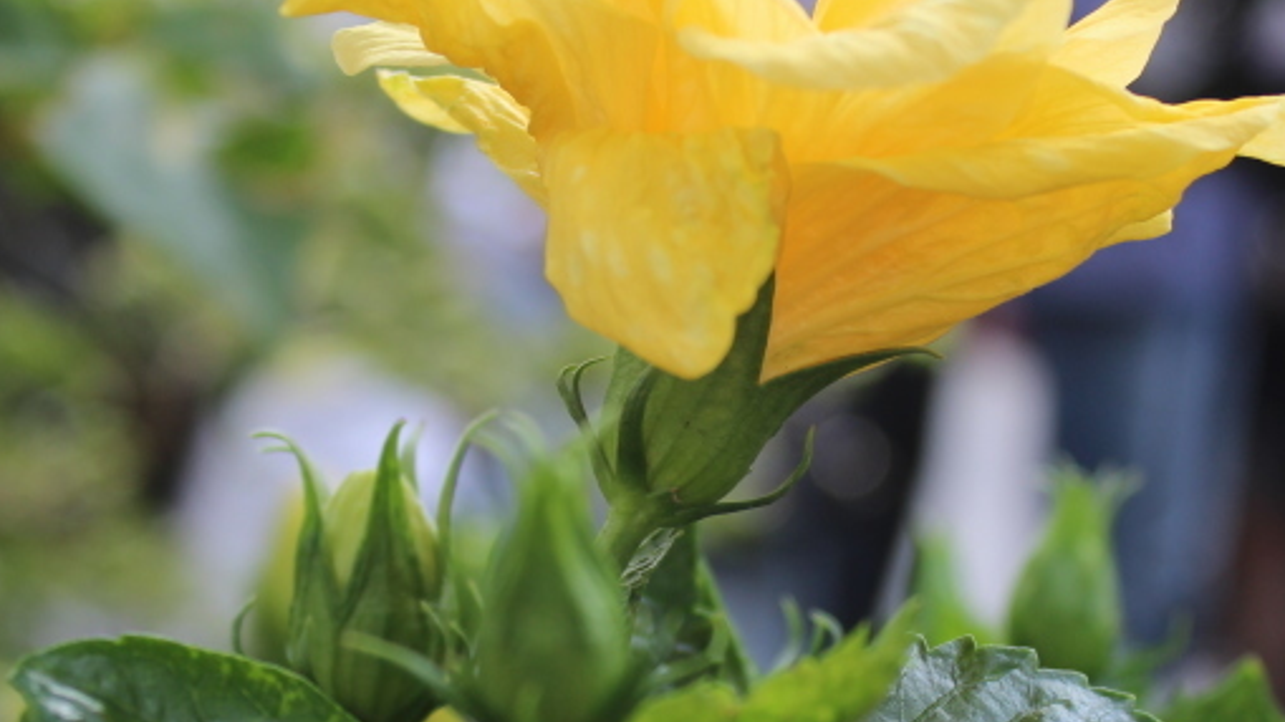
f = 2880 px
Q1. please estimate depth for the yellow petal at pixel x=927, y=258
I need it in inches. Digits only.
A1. 12.3

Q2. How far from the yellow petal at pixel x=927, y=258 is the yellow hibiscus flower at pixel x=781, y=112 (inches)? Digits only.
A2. 0.9

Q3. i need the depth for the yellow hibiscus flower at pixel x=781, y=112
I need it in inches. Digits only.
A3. 11.8

